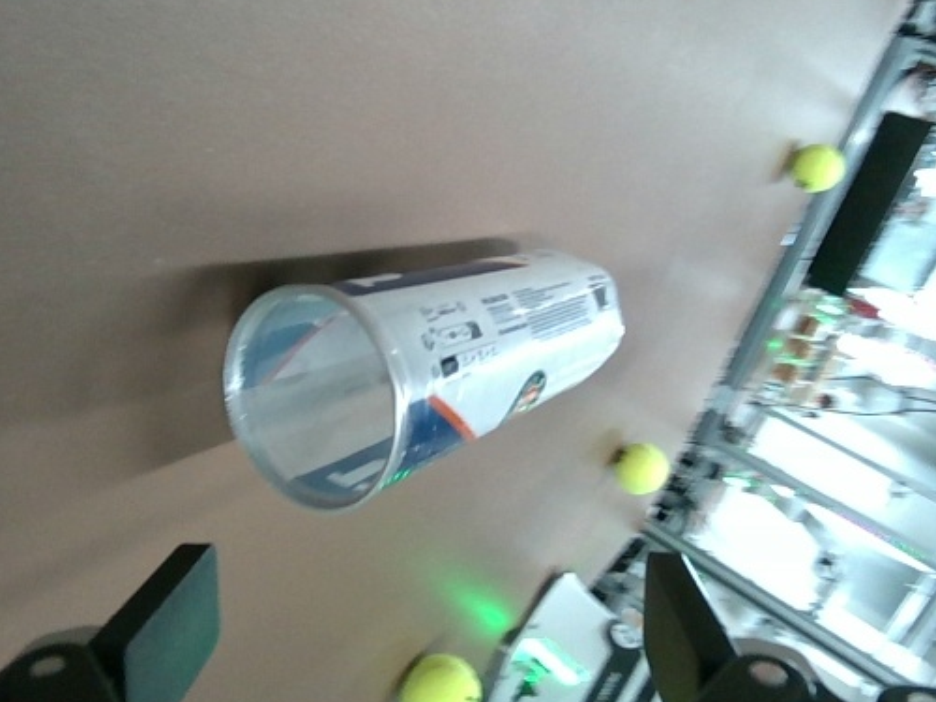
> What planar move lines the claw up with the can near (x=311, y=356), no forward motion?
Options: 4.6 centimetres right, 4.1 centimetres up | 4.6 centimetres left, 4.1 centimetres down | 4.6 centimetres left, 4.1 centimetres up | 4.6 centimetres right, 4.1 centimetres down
4.6 centimetres left, 4.1 centimetres up
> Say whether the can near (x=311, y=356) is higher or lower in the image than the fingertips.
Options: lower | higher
higher
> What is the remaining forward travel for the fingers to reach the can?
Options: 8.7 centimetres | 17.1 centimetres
8.7 centimetres
